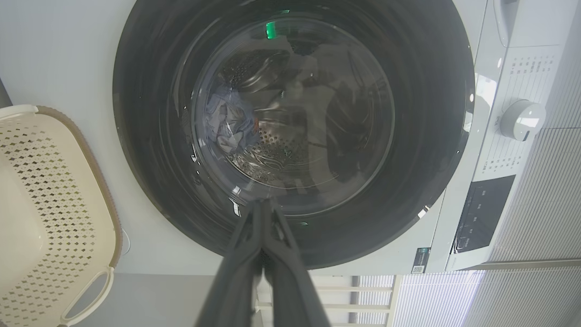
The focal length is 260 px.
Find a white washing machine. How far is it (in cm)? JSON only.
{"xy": [65, 23], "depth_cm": 34.2}
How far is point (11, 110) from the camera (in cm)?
27.6
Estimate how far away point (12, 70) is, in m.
0.378
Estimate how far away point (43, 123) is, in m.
0.374
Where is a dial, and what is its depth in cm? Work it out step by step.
Pixel: (522, 121)
Endpoints: (516, 139), (529, 101)
Size in pixels = √((529 - 516)² + (139 - 101)²) = 40 px
True size ≈ 5.3 cm
Depth = focal length · true size / size in pixels = 260 · 5.3 / 40 = 34.5 cm
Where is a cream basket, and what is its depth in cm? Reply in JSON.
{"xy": [24, 229], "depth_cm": 44.5}
